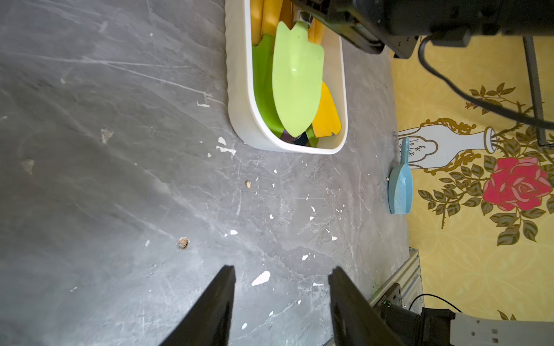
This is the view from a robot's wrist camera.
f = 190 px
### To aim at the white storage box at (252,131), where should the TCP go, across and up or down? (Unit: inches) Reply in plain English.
To point right at the white storage box, I need to shift 0.9 inches to the left and 1.3 inches up.

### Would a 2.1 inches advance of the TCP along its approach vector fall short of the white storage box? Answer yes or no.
Yes.

